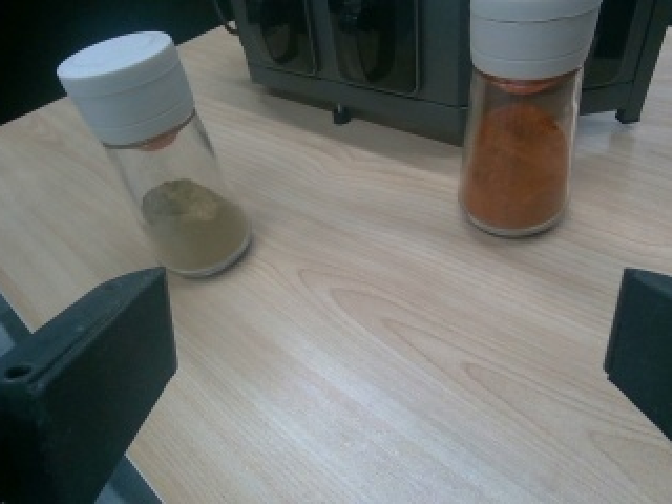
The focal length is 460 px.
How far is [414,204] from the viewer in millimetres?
329

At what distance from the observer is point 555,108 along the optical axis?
0.23 metres

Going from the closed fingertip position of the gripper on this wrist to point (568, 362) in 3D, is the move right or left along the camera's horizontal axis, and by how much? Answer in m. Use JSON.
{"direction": "right", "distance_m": 0.102}

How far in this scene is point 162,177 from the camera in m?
0.26

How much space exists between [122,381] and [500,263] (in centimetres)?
24.2

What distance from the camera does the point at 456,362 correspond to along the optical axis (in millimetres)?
231

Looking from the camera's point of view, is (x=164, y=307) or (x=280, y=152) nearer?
(x=164, y=307)

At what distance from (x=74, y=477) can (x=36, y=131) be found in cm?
61.1

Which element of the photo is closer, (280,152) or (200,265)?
(200,265)

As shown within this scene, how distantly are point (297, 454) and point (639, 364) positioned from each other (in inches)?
6.49

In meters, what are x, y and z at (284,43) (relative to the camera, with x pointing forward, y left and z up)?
(0.410, 0.046, 0.187)

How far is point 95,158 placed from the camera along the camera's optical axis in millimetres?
470

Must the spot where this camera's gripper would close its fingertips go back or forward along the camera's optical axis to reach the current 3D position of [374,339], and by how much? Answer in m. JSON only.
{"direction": "forward", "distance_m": 0.138}

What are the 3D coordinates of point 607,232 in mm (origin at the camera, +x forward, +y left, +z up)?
(278, -169, 12)

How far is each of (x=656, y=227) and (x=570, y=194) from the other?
0.05m

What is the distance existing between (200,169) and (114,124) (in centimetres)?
5.0

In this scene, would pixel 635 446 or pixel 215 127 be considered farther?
pixel 215 127

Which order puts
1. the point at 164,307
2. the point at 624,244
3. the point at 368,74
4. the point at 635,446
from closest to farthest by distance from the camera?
the point at 164,307
the point at 635,446
the point at 624,244
the point at 368,74

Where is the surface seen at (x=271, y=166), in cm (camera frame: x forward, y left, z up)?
(39.9, 5.5, 7.4)

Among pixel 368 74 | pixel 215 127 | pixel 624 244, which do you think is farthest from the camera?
pixel 215 127

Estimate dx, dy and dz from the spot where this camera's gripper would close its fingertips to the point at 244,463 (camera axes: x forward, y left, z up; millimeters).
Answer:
(103, 55, -91)

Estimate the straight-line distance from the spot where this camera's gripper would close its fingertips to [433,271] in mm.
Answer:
173

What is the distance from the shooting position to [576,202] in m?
0.30

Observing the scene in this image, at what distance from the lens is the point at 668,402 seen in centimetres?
7.9

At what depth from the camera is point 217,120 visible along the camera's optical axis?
0.49 meters

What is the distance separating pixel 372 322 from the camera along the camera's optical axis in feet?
0.85

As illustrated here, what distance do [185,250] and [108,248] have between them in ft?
0.34
